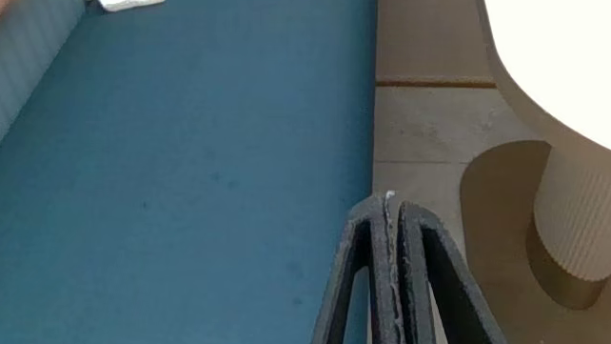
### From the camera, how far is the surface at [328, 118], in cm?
about 85.6 cm

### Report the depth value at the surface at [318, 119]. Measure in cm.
about 85.8 cm

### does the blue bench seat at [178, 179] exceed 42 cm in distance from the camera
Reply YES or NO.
YES

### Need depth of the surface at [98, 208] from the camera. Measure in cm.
about 74.8 cm

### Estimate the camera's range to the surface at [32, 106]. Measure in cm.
about 92.0 cm

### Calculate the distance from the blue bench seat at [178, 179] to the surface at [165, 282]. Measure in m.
about 0.162 m

